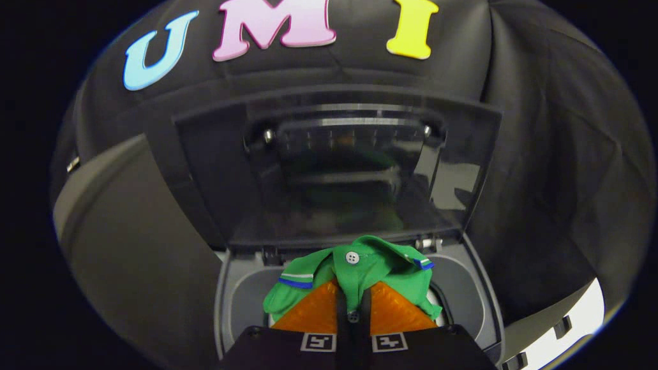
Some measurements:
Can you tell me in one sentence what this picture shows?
A gripper with orange fingers holds a green piece of clothing with a white button over a grey appliance with its dark see-through lid open, in front of black cloth with colourful letters on it.

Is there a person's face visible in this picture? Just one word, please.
No

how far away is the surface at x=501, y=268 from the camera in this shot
I'd estimate 604 mm.

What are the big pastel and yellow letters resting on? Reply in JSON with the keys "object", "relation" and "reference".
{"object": "colourful letters", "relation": "on", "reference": "black cloth"}

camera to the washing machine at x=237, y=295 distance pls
217 mm from the camera.

